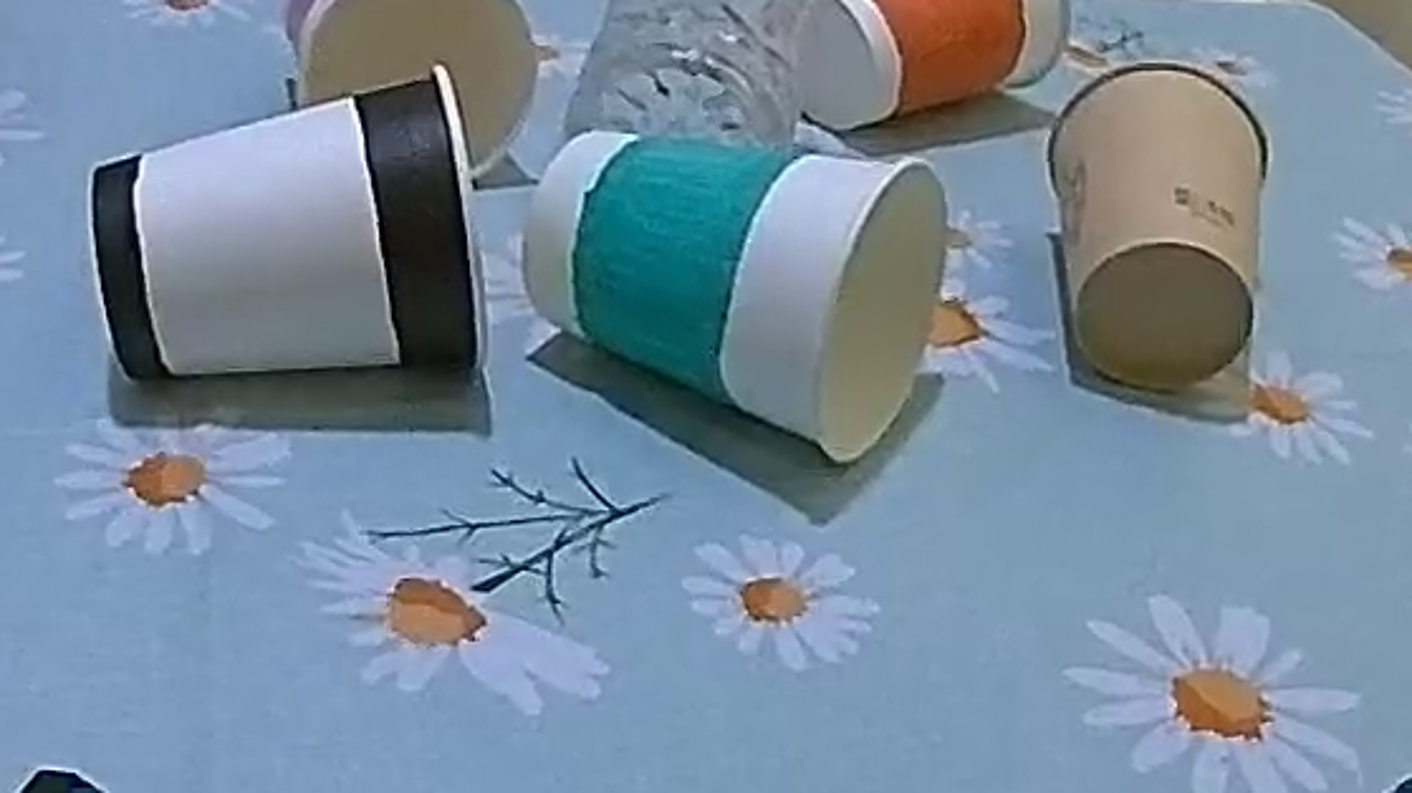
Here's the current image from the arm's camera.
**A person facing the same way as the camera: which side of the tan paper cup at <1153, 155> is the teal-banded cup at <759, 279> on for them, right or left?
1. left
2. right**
1

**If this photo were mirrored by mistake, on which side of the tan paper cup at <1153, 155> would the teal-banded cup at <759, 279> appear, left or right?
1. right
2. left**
1

